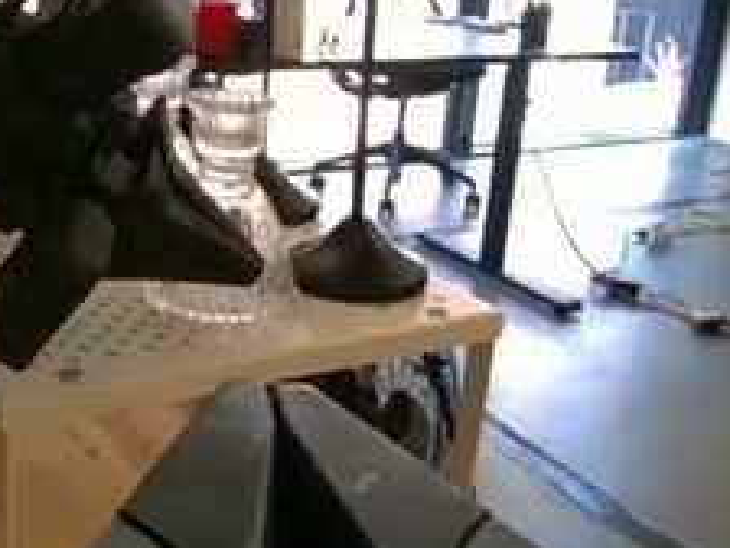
The camera is separated from the spot at pixel (568,229) by 4.2 m.
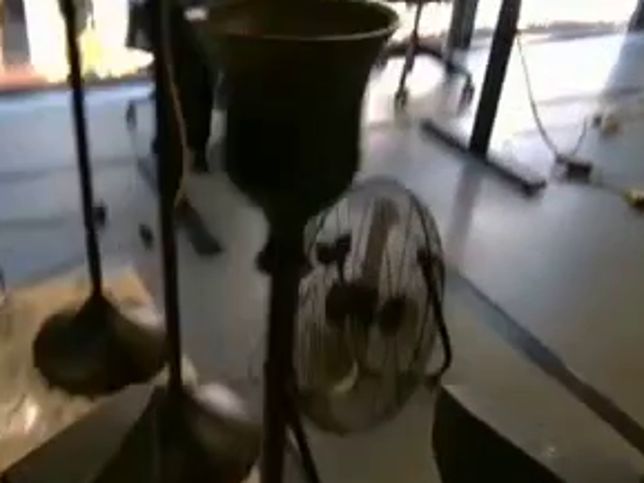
The camera is separated from the spot at pixel (435,168) by 3.2 m.
